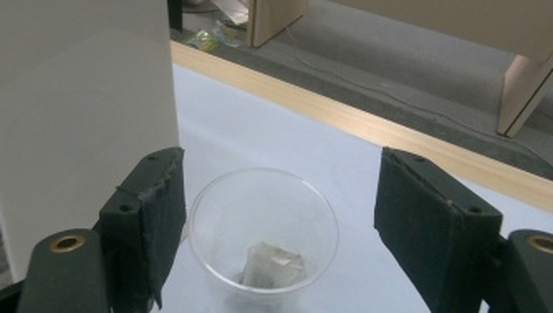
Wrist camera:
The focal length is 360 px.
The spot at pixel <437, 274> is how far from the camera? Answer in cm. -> 7.8 centimeters
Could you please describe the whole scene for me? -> Two dark gripper fingers are open on either side of a clear cup with a tea bag inside, on a pale blue surface with a light wooden edge. A plain whitish panel stands on the left. Beyond the table there is a grey floor with wooden furniture parts, a thin cable and some clutter.
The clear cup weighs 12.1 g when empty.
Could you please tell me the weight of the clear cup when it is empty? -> 12.1 g
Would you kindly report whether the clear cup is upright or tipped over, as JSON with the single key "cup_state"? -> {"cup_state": "upright"}
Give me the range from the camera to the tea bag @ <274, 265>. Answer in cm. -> 20.6 centimeters
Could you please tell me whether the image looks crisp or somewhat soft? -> The image looks somewhat soft, with little fine detail.
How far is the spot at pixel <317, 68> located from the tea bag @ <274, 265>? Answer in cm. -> 154.2 centimeters
